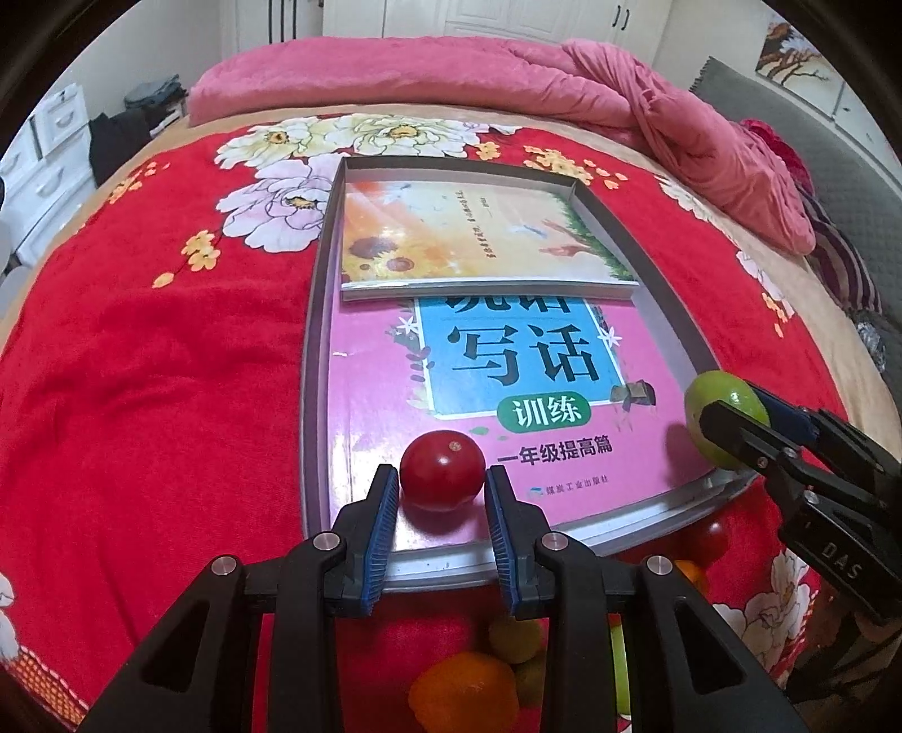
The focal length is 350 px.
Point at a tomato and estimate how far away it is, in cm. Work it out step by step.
Pixel: (441, 471)
Edges: (442, 429), (442, 512)
Apparent size = 512 - 429 = 83 px
Actual size ~ 2.9 cm
Depth = focal length * actual size / apparent size = 350 * 2.9 / 83 = 12.2 cm
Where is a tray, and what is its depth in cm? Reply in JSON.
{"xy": [316, 361], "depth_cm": 14.2}
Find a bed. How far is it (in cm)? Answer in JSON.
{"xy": [151, 394], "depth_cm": 14.7}
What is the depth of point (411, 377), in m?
0.166
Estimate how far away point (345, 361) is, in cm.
16.6
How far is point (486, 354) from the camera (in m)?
0.179
